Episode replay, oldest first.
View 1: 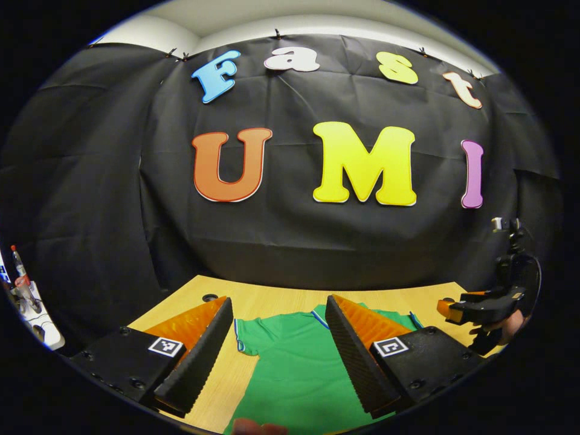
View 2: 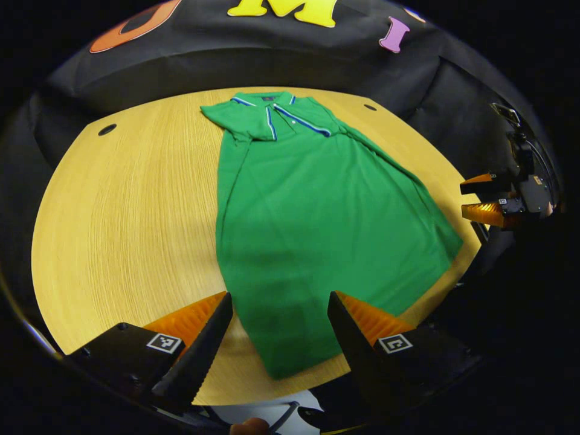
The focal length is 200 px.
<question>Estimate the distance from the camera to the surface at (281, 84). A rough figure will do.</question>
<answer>Close to 0.49 meters.</answer>
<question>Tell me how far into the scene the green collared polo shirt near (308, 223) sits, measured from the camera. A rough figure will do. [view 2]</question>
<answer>0.20 meters, roughly.</answer>
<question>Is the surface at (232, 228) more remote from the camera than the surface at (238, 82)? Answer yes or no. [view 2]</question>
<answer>No</answer>
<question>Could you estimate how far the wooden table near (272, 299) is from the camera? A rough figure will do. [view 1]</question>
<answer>It's 0.55 meters away.</answer>
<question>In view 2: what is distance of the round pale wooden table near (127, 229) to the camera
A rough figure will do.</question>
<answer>About 0.16 meters from the camera.</answer>
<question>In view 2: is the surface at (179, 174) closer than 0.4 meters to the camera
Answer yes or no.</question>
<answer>Yes</answer>
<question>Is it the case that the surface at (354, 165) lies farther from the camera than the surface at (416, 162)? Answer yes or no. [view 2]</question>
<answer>No</answer>
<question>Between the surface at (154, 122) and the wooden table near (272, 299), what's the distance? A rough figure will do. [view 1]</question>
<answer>Around 0.89 meters, point to point.</answer>
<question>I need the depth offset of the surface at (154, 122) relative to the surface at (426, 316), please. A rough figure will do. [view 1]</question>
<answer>The gap is 0.19 meters.</answer>
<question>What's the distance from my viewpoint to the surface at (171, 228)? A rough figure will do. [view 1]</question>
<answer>It's roughly 0.63 meters from the lens.</answer>
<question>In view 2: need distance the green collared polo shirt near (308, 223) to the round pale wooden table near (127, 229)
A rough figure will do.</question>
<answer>My estimate is 0.20 meters.</answer>
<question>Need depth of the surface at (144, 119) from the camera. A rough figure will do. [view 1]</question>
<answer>I'd say 0.54 meters.</answer>
